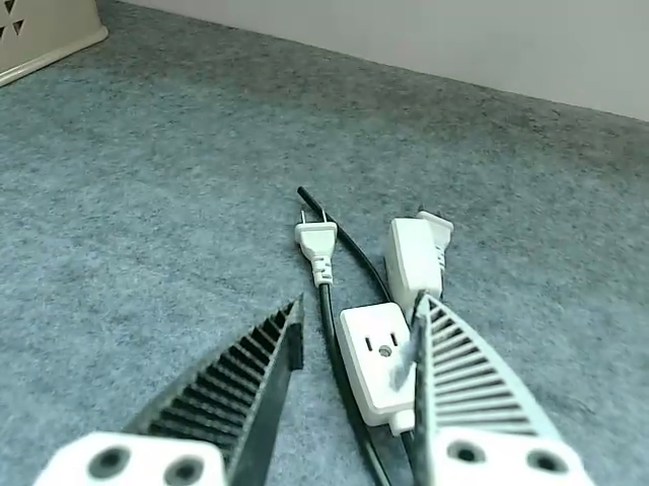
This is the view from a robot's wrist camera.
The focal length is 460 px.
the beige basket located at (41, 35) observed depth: 354 millimetres
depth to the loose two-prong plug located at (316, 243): 239 millimetres
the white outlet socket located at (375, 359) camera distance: 183 millimetres
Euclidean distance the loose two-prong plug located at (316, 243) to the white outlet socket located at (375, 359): 77 millimetres
